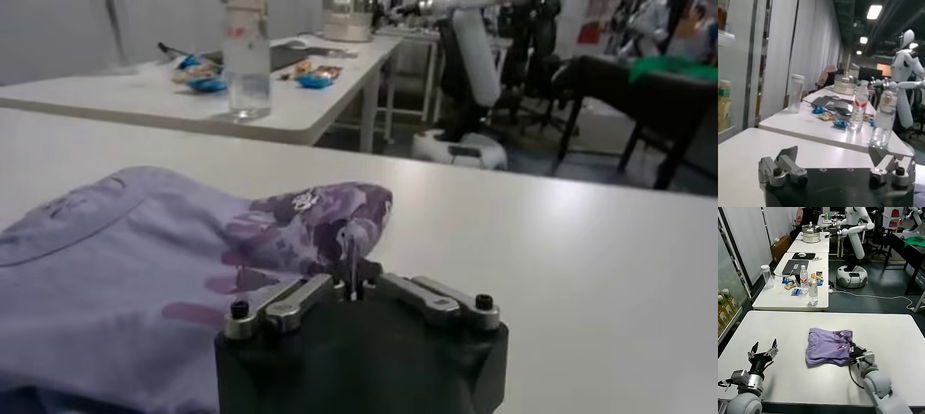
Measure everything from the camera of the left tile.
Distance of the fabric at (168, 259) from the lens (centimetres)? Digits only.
26.1
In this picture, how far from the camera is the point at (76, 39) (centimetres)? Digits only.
159.0
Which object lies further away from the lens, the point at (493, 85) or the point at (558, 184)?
point at (493, 85)
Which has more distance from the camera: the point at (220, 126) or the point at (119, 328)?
point at (220, 126)
